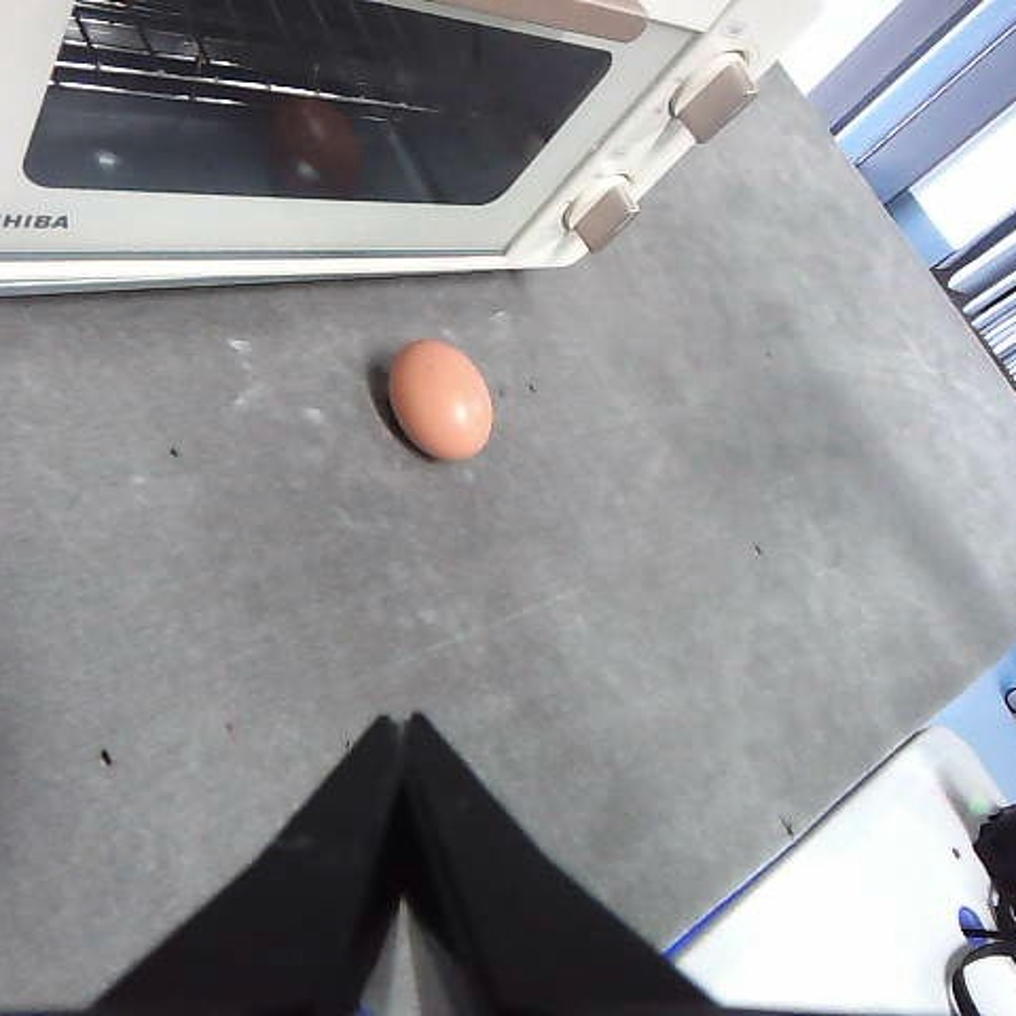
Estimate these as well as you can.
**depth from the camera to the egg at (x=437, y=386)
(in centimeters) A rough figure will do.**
Its depth is about 43cm.

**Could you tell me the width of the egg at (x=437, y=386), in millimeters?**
Maybe 44mm.

